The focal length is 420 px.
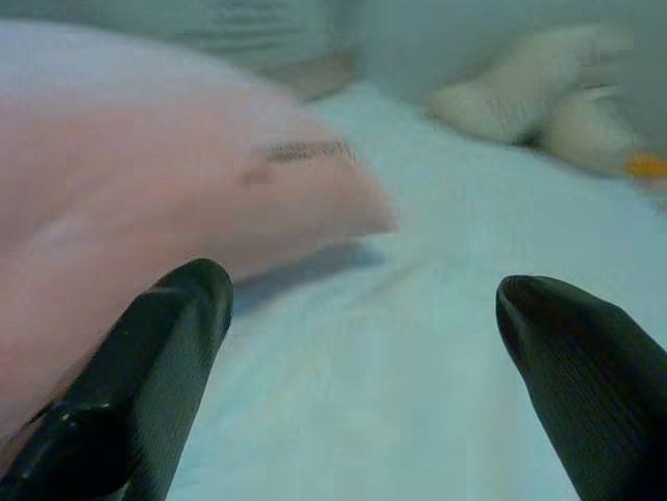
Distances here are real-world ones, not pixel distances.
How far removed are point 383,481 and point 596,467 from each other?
0.598 feet

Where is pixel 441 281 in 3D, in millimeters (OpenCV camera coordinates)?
(107, 32, 410)

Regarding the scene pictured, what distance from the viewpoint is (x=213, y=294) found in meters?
0.091

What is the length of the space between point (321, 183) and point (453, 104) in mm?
755

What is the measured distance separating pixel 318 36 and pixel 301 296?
2.464 feet

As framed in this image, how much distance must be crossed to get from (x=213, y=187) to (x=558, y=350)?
0.648 ft

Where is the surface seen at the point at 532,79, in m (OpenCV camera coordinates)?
(0.444, -0.373, 0.920)

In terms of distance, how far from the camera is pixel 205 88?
1.032 feet

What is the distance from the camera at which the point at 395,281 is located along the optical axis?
389 mm

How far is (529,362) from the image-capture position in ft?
0.294

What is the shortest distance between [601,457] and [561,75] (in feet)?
3.402

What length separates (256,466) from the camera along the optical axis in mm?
217

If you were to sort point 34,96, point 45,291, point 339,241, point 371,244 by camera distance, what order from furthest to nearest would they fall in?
point 371,244 → point 339,241 → point 34,96 → point 45,291

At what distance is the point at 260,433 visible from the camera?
0.758 ft

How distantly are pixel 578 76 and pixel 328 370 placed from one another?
0.947 meters

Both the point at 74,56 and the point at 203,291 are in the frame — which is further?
the point at 74,56

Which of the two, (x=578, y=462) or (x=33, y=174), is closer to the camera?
(x=578, y=462)

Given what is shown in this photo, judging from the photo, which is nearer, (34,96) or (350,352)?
(34,96)

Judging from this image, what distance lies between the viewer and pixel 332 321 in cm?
31.9

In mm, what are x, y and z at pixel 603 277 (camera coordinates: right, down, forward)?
(338, 35, 516)

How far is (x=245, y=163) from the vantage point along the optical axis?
10.14 inches

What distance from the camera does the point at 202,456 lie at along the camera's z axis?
0.213 m

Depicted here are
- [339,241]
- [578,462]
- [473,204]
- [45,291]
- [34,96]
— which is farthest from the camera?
[473,204]
